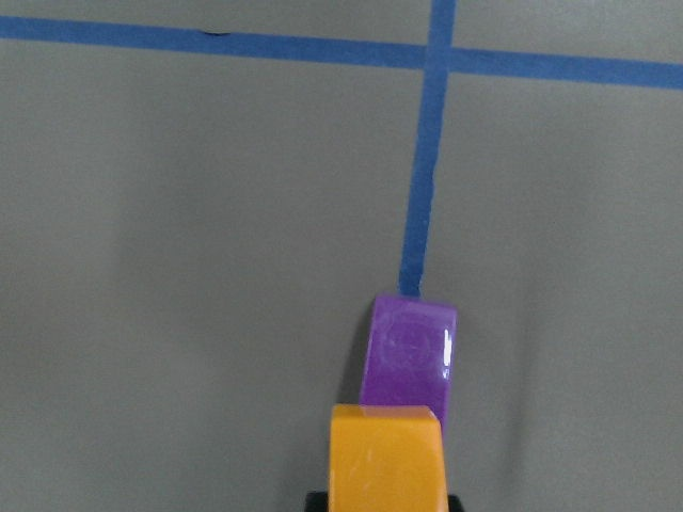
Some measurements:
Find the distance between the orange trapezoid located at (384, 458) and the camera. I'd estimate 5.4 in.
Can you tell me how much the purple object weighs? Can't tell from a photo.
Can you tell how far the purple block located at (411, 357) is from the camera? Close to 7.5 in.
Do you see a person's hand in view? No, there is no hand in view.
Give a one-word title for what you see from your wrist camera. Blocks
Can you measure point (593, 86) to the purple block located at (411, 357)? 5.1 in or so.
